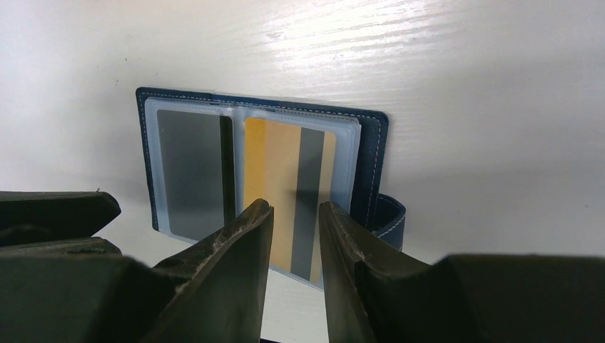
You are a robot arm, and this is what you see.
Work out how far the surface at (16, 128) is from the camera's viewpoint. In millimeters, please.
That's 266 millimeters.
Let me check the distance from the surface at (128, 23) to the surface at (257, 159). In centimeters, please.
My estimate is 12.2 centimeters.
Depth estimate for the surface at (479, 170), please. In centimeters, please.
14.1 centimeters or so.
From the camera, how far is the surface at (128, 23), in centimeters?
The camera is 19.1 centimeters from the surface at (128, 23).
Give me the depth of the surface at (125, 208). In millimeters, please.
Looks like 242 millimeters.
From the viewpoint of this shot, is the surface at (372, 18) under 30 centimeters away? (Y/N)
Y
